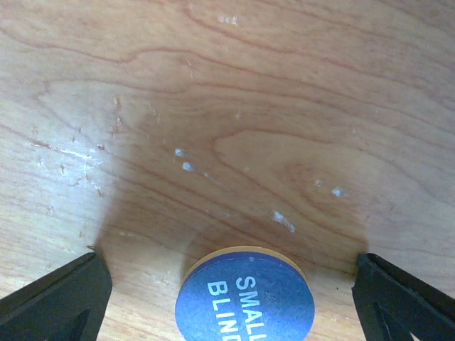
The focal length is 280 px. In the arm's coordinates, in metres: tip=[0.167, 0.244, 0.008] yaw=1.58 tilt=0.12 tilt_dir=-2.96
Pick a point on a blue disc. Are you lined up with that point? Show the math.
Blue disc: pixel (240, 295)
Where the gripper would land: (230, 268)
Gap right in the picture ≈ 0.003 m
Gap up in the picture ≈ -0.005 m
Picture right, in the arm's axes = (cos(yaw), sin(yaw)) = (cos(1.58), sin(1.58)) = (-0.009, 1.000)
Picture up, in the arm's axes = (-sin(yaw), cos(yaw)) = (-1.000, -0.009)
Move = gap right · picture right + gap up · picture up = 0.003 · (-0.009, 1.000) + (-0.005) · (-1.000, -0.009) = (0.005, 0.003) m
Goal = tip + move = (0.167, 0.244) + (0.005, 0.003) = (0.172, 0.247) m
Length of the move = √(0.005² + 0.003²) = 0.006 m
Lined up (within 0.02 m)? 0.006 < 0.02, so yes
